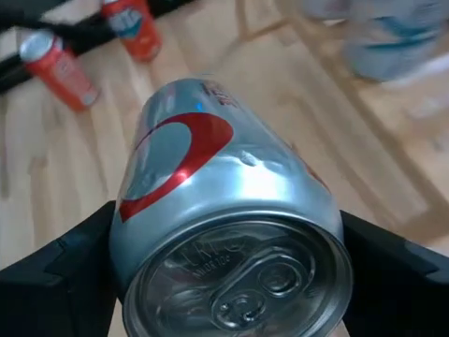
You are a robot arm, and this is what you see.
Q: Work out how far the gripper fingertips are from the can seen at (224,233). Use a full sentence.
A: The gap between the jaw tips and the can seen at (224,233) is about 4.3cm.
